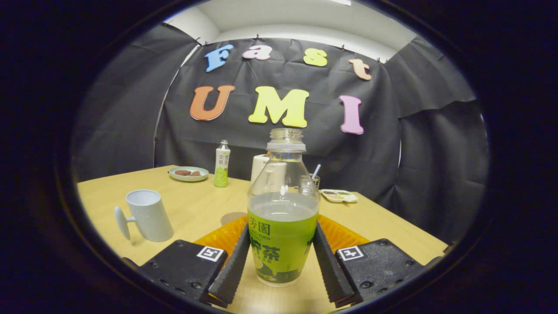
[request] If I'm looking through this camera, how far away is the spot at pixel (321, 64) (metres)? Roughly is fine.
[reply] 0.78
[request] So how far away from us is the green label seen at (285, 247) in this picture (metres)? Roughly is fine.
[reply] 0.09
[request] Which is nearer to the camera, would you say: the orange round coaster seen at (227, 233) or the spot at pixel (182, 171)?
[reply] orange round coaster seen at (227, 233)
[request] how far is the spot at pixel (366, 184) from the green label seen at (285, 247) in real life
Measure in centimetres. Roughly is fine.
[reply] 86
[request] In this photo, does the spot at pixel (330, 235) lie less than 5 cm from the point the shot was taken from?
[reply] No.
